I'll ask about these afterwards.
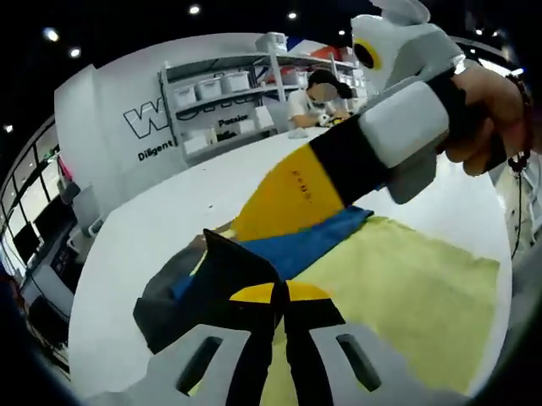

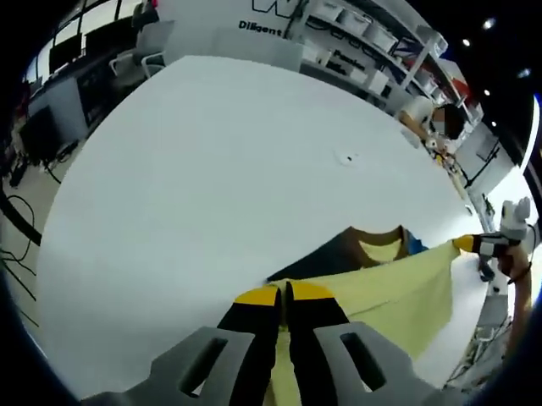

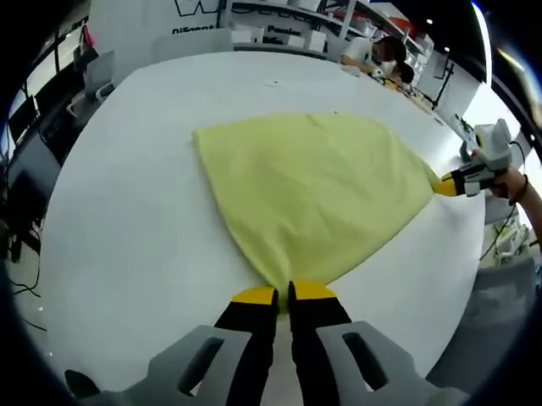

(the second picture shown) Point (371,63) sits 179cm from the camera.
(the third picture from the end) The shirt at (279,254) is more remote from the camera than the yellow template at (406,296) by 10cm.
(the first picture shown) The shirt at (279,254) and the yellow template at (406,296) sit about 17cm from each other.
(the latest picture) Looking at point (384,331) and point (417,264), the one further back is point (417,264).
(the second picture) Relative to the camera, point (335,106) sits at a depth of 48cm.
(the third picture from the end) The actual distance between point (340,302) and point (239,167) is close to 58cm.
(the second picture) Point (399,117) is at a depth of 96cm.
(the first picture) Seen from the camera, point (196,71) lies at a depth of 182cm.
